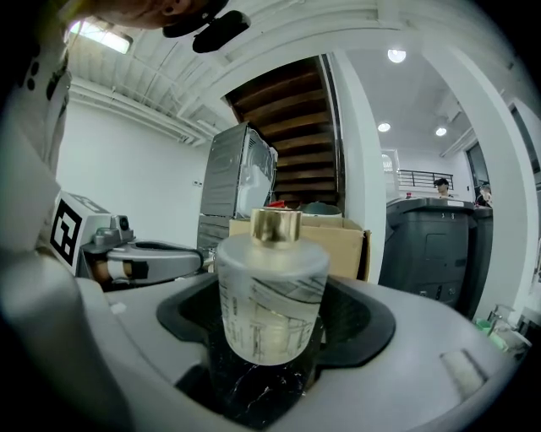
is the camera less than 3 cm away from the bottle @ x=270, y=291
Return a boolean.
False
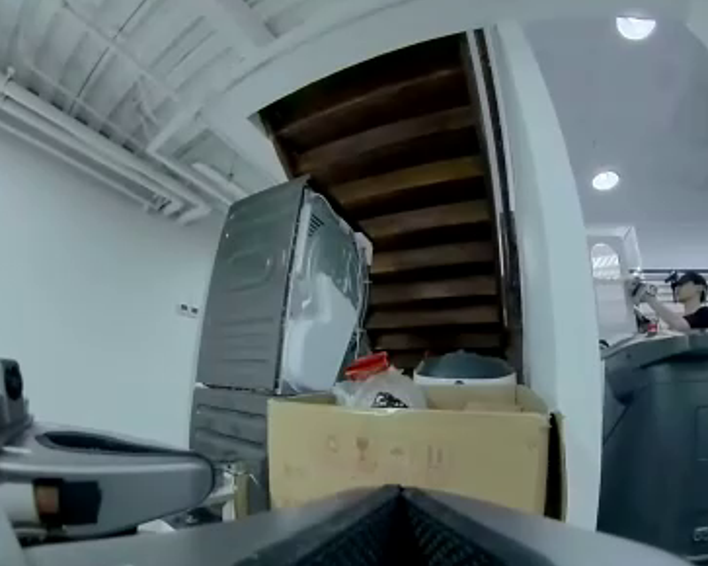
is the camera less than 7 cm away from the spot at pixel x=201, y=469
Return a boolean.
False
